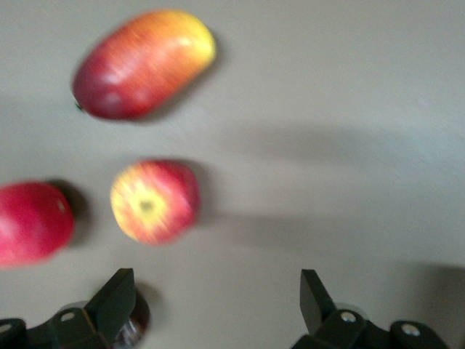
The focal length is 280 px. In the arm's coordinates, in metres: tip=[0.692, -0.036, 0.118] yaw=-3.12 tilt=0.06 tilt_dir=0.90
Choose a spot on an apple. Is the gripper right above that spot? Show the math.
Apple: pixel (154, 196)
Where the gripper would land: (228, 225)
Gap right in the picture ≈ -0.052 m
Gap up in the picture ≈ 0.041 m
Picture right, in the arm's axes = (cos(yaw), sin(yaw)) = (cos(-3.12), sin(-3.12)) = (-1.000, -0.022)
Picture up, in the arm's axes = (-sin(yaw), cos(yaw)) = (0.022, -1.000)
Move = gap right · picture right + gap up · picture up = -0.052 · (-1.000, -0.022) + 0.041 · (0.022, -1.000) = (0.053, -0.040) m
New position = tip + move = (0.692, -0.036) + (0.053, -0.040) = (0.745, -0.076) m
Length of the move = √(0.053² + (-0.040)²) = 0.066 m
Lined up (within 0.02 m)? 0.066 ≥ 0.02, so no
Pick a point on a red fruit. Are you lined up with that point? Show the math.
Red fruit: pixel (144, 62)
Where the gripper would land: (228, 225)
Gap right in the picture ≈ -0.056 m
Gap up in the picture ≈ 0.141 m
Picture right, in the arm's axes = (cos(yaw), sin(yaw)) = (cos(-3.12), sin(-3.12)) = (-1.000, -0.022)
Picture up, in the arm's axes = (-sin(yaw), cos(yaw)) = (0.022, -1.000)
Move = gap right · picture right + gap up · picture up = -0.056 · (-1.000, -0.022) + 0.141 · (0.022, -1.000) = (0.059, -0.140) m
New position = tip + move = (0.692, -0.036) + (0.059, -0.140) = (0.751, -0.176) m
Length of the move = √(0.059² + (-0.140)²) = 0.152 m
Lined up (within 0.02 m)? 0.152 ≥ 0.02, so no
